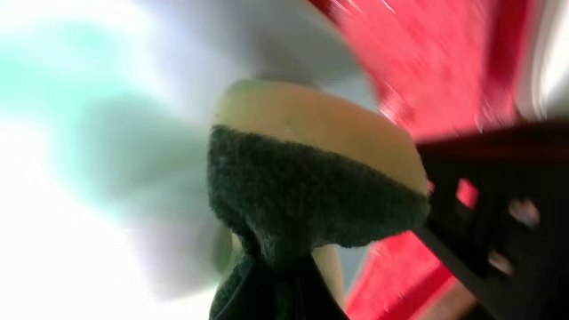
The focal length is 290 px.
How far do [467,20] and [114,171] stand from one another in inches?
7.24

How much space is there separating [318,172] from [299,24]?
0.059 m

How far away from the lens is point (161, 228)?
4.09 inches

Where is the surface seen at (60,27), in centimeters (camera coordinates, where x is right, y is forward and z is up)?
(-5.6, 7.1, 3.3)

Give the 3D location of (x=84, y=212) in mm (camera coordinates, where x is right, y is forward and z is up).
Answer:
(-62, 89, -16)

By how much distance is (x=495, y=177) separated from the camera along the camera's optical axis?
8.2cm

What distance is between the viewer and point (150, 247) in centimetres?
10.4

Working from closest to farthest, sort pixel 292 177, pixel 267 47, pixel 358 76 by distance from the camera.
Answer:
pixel 292 177 → pixel 267 47 → pixel 358 76

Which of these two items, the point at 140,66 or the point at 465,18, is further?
the point at 465,18

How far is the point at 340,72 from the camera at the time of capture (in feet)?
0.405

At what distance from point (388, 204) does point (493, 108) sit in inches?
6.77

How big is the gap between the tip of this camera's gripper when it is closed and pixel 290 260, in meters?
0.016

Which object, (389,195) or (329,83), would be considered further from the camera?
(329,83)

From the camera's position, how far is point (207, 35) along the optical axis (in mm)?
90

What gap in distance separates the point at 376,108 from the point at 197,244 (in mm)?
102

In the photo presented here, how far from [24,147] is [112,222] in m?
0.033

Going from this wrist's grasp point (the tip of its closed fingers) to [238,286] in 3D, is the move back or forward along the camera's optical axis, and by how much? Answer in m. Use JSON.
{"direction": "back", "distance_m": 0.027}

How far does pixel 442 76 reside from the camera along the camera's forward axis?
16.1 cm

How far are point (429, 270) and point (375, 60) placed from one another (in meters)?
0.197

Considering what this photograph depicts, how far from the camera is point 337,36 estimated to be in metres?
0.116

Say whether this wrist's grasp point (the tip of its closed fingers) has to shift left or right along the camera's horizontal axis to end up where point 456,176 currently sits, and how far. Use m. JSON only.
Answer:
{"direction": "right", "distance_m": 0.056}

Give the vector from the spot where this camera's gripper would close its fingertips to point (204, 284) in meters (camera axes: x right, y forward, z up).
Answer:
(-0.033, 0.028, -0.019)

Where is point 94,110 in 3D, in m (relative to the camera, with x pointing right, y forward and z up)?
(-0.054, 0.081, 0.014)

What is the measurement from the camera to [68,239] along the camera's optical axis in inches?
3.50

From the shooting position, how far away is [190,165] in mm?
101

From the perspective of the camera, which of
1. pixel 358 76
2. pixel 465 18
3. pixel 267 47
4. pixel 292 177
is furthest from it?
pixel 465 18

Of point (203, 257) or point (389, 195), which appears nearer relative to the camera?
point (389, 195)
